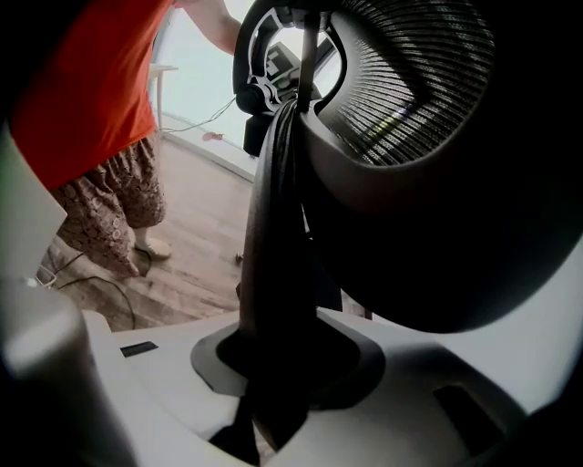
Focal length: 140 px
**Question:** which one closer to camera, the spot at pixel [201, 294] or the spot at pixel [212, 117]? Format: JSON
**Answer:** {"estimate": "spot at pixel [201, 294]"}

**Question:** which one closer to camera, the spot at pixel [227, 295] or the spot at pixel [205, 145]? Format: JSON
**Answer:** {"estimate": "spot at pixel [227, 295]"}

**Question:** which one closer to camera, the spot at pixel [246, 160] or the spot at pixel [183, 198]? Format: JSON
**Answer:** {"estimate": "spot at pixel [183, 198]"}

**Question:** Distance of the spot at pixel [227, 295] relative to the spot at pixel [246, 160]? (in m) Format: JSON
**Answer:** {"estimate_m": 1.321}

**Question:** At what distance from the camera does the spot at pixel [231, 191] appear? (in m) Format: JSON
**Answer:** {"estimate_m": 1.189}

